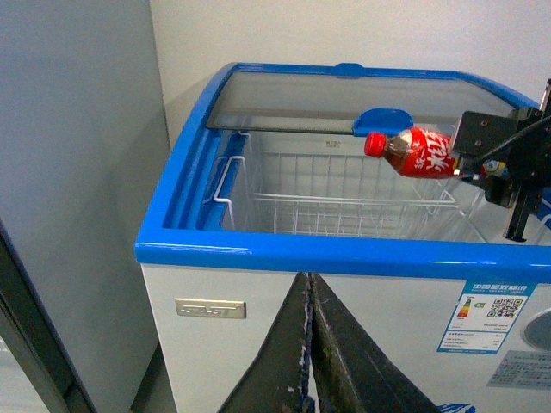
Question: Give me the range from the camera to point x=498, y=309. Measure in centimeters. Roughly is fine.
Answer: The z-distance from the camera to point x=498, y=309 is 30 cm.

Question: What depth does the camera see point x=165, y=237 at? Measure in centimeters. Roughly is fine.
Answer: The distance between the lens and point x=165, y=237 is 29 cm.

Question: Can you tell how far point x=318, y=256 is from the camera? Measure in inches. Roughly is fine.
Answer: Point x=318, y=256 is at a depth of 11 in.

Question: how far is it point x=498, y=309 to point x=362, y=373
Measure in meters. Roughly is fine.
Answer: Point x=498, y=309 and point x=362, y=373 are 0.31 m apart.

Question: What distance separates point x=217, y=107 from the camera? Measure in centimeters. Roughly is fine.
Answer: Point x=217, y=107 has a depth from the camera of 50 cm.

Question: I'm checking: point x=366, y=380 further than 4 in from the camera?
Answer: no

